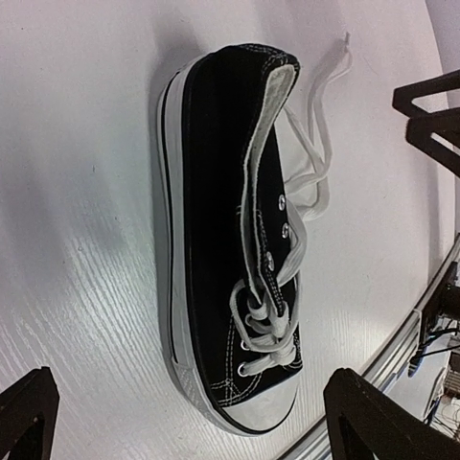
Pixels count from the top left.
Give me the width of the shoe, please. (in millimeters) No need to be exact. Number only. 78
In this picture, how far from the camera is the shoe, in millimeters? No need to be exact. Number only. 150
